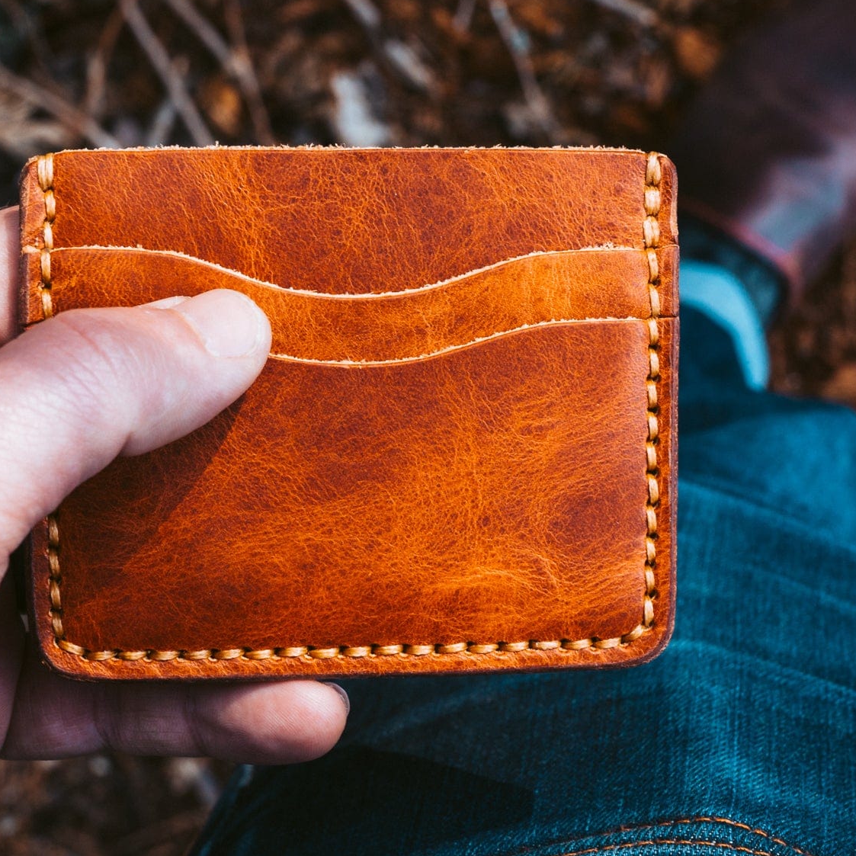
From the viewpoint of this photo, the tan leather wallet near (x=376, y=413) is 0.23 m away.
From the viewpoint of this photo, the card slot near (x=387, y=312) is 0.22 m away.
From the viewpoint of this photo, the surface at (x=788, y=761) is 0.24 m away.
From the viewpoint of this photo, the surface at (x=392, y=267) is 0.22 m away.
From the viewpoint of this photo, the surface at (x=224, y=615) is 0.23 m away.
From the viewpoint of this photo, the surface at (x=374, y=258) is 0.22 m away.
